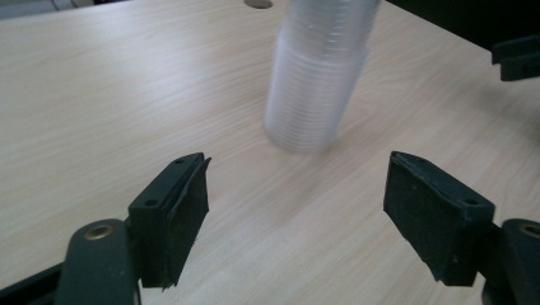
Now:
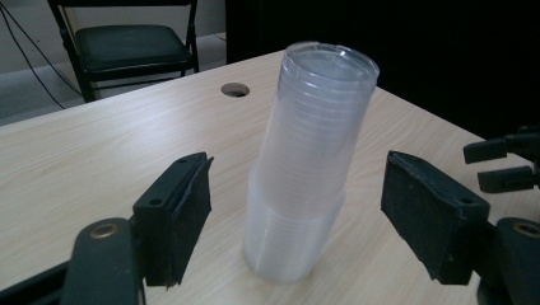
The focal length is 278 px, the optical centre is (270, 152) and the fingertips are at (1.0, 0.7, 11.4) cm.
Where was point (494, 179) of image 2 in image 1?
[517, 64]
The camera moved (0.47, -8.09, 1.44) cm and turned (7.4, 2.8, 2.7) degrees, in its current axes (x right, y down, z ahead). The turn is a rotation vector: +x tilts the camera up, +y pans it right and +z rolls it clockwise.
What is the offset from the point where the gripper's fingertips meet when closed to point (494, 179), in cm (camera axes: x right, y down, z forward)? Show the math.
Match in image 1: (517, 64)
Lens distortion: small
Corrected for the turn = (517, 64) rotated by (-7.4, -2.8, -2.7) degrees = (483, 95)
Parallax in y = 95 − 179 = -84 px
Pixels from centre = 95 − 152 = -57 px
Depth = (focal length × move down − pixels from centre × move ahead) / parallax = (278 × (-8.09) − (-57) × 1.44) / (-84) = (-2249.02 − (-82.08)) / (-84) = -2166.94 / (-84) = 25.8 cm
Right of the camera ≈ 21.1 cm
Down from the camera ≈ 2.6 cm
Offset = (right, down, depth) − fingertips = (21.1, 2.6, 25.8) − (1.0, 0.7, 11.4) = (20.1, 1.9, 14.4) cm
Is that point where the fingertips would close? no
